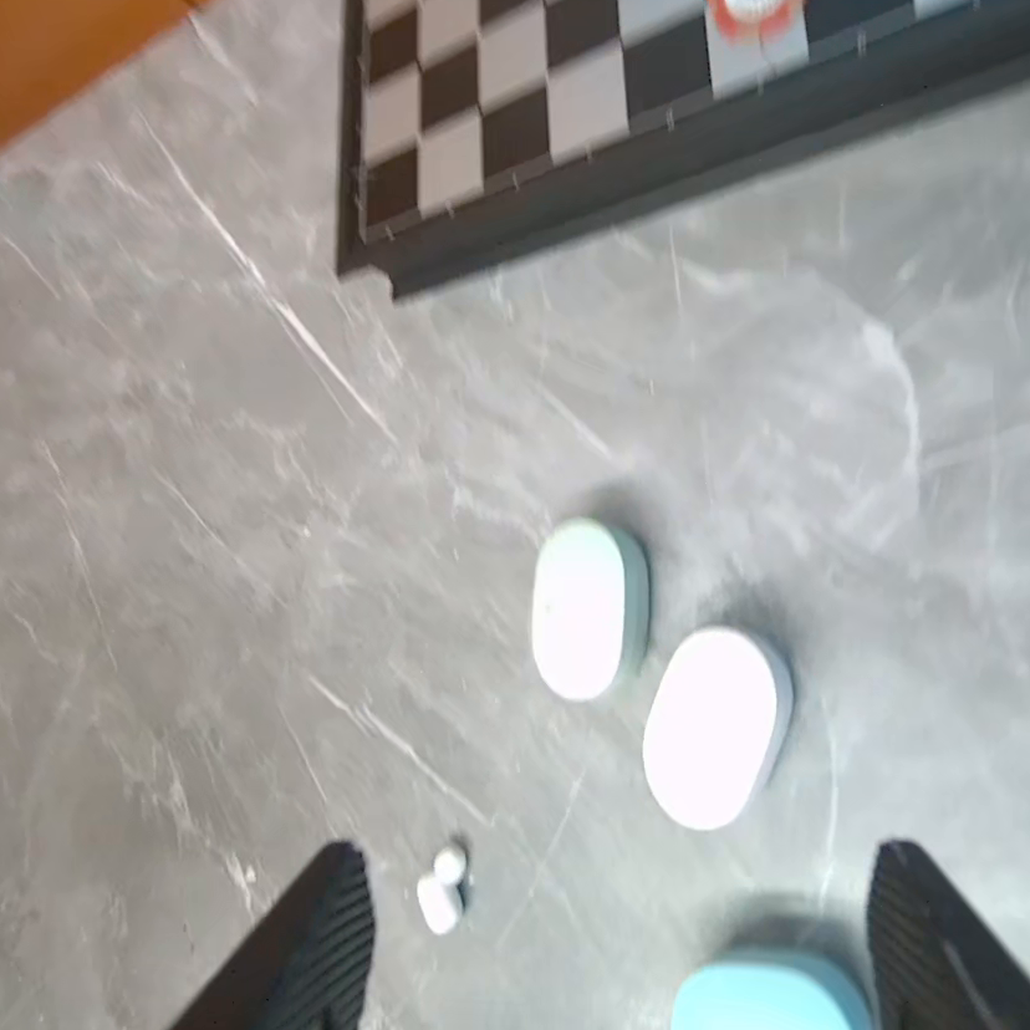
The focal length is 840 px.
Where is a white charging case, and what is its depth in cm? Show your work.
Location: (723, 705)
Endpoints: (678, 822), (751, 636)
Size in the image = sqrt((751 - 678)^2 + (822 - 636)^2) = 200 px
Actual size ≈ 6.4 cm
Depth = focal length * actual size / size in the image = 840 * 6.4 / 200 = 26.9 cm
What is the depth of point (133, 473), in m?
0.513
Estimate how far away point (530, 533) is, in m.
0.354
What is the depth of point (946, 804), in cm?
25.6
